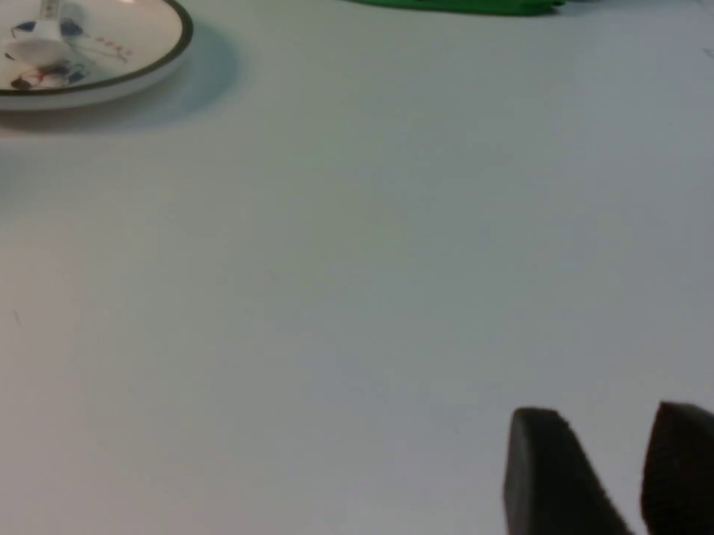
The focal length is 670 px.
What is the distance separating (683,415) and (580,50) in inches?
19.73

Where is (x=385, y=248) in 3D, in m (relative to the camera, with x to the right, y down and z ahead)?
(0.014, -0.009, 0.337)

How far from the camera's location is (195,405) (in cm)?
25.7

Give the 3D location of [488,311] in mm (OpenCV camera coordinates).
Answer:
(60, 20, 310)

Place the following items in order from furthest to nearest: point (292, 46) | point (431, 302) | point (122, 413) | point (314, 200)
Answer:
point (292, 46) > point (314, 200) > point (431, 302) > point (122, 413)

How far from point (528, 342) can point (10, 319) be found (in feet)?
0.722

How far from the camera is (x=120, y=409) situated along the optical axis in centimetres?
25.2

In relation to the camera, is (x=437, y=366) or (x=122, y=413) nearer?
(x=122, y=413)

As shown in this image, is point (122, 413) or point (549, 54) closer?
point (122, 413)

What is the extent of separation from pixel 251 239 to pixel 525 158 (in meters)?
0.183

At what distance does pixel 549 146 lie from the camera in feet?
1.402

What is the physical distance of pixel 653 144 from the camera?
0.441 metres

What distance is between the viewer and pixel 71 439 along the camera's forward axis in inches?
9.49

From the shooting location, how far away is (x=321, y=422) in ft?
0.841

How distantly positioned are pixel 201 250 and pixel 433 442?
5.73 inches

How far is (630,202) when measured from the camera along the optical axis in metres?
0.389

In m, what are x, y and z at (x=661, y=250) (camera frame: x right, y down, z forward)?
(0.161, -0.009, 0.358)

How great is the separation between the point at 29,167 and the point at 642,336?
319 millimetres

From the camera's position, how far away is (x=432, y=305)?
1.017 ft

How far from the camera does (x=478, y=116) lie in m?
0.448

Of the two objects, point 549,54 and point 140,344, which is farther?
point 549,54

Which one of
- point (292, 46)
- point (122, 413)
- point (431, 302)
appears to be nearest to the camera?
point (122, 413)

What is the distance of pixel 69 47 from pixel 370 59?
0.668 ft
